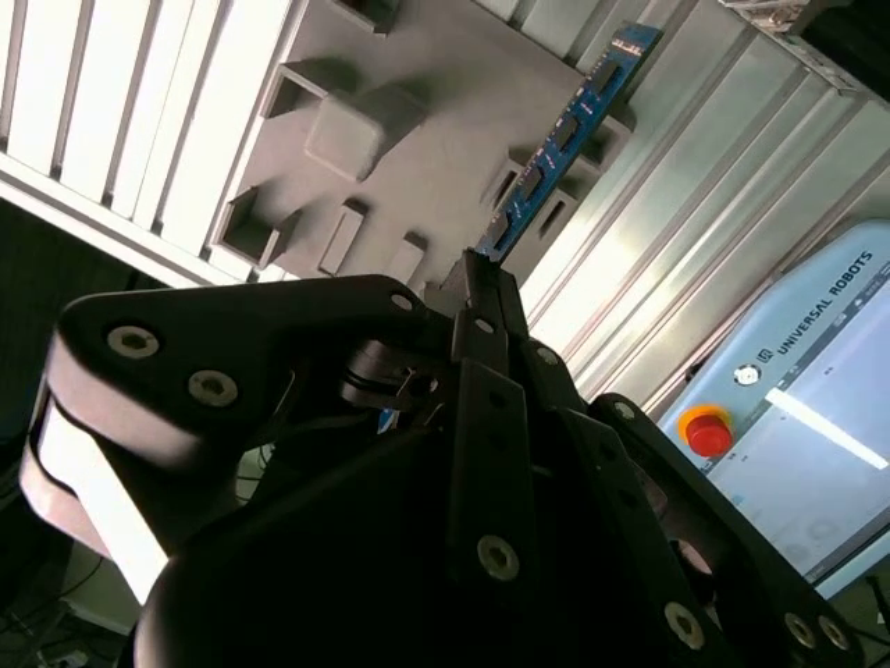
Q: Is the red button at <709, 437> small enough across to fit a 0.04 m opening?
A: Yes
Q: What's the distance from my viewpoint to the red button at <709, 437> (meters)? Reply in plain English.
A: The scene depth at the red button at <709, 437> is 0.382 m.
